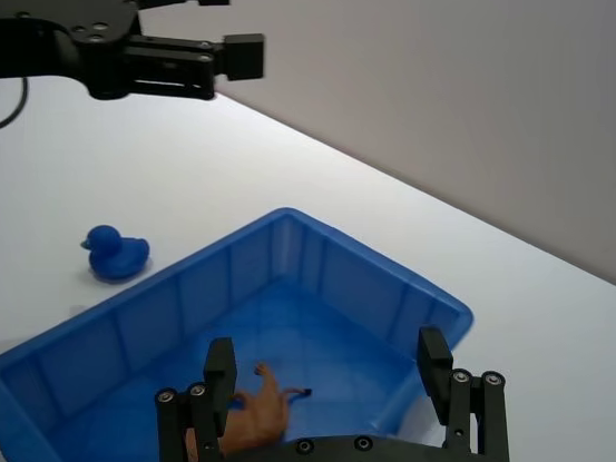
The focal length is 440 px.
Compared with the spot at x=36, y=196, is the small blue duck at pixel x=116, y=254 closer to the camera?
Yes

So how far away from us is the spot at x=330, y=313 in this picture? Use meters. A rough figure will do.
Close to 0.37m.

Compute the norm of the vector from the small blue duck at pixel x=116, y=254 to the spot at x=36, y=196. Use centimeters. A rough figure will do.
Best guess: 17cm.

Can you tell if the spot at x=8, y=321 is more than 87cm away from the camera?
No

